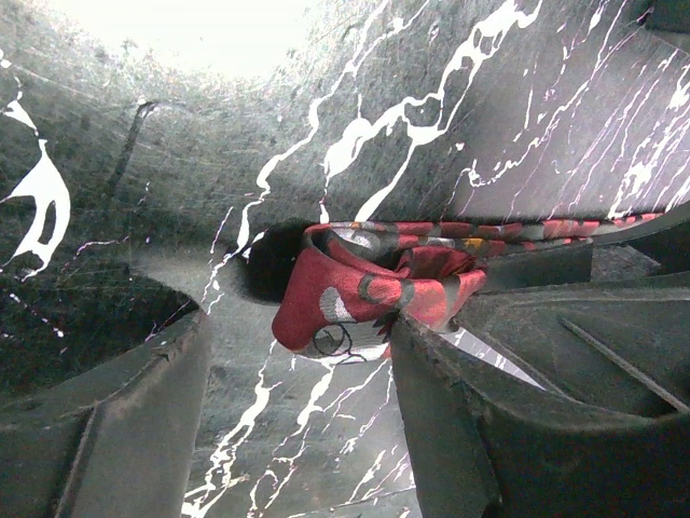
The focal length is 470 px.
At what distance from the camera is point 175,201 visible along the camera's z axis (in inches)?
4.75

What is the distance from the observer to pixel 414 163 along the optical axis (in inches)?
6.84

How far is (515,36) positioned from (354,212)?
88 mm

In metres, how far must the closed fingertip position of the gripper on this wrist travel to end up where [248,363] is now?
0.04

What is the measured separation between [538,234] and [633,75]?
9.1 cm

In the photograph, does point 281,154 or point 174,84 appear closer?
point 174,84

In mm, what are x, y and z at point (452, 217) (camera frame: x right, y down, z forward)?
(46, -18, 207)

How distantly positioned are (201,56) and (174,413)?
8.4 cm

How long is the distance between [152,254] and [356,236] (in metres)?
0.07

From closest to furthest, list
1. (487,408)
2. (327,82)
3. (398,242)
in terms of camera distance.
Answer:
(487,408) < (327,82) < (398,242)

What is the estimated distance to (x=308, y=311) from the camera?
0.451ft

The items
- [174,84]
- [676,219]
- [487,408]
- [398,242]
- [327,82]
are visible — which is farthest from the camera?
[676,219]

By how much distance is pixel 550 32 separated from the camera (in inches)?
7.35

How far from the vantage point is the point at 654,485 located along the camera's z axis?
0.146 feet

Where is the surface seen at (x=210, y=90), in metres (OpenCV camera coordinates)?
(-0.033, -0.041, 0.112)

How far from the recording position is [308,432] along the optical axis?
223 mm

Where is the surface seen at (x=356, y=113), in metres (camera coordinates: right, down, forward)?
(0.003, -0.045, 0.145)

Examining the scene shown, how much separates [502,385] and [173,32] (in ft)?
0.33

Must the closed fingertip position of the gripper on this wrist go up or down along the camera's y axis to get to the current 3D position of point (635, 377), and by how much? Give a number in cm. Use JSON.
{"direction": "down", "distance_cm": 2.0}

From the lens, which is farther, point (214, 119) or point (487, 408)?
point (214, 119)

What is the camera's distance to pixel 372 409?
0.25 m

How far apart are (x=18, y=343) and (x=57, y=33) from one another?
0.08m

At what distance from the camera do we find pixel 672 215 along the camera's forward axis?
20.5 centimetres

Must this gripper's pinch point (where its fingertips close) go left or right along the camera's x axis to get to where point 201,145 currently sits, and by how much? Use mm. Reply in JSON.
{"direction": "left", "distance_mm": 22}

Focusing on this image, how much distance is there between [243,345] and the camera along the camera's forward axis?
164 millimetres

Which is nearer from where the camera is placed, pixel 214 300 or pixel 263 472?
pixel 214 300

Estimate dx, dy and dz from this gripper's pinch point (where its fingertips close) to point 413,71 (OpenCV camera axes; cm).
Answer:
(3.7, -7.9, 0.3)
